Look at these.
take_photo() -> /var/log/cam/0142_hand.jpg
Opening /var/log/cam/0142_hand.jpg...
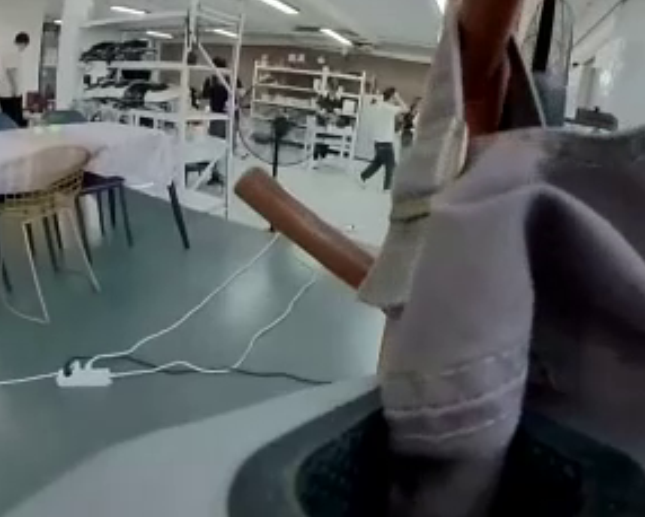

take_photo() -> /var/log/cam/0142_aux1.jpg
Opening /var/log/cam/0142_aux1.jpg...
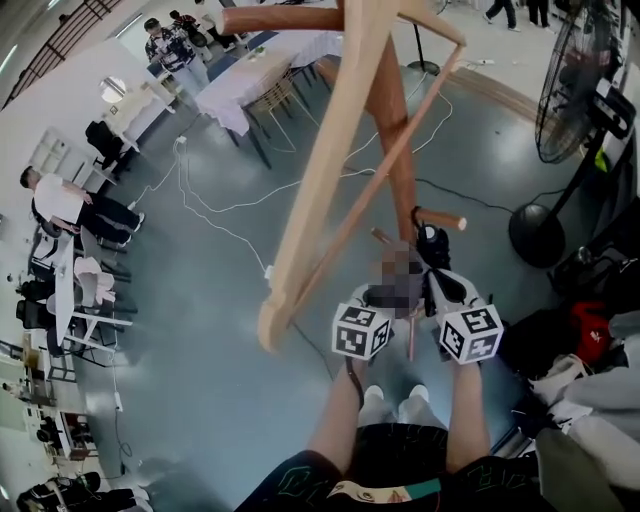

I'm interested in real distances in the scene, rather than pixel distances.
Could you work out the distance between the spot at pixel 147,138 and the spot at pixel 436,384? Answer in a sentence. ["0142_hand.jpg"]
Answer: I'd say 6.8 feet.
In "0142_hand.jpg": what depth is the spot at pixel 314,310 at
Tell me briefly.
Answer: About 5.8 feet from the camera.
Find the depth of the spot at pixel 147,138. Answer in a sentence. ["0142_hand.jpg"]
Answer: I'd say 5.8 feet.
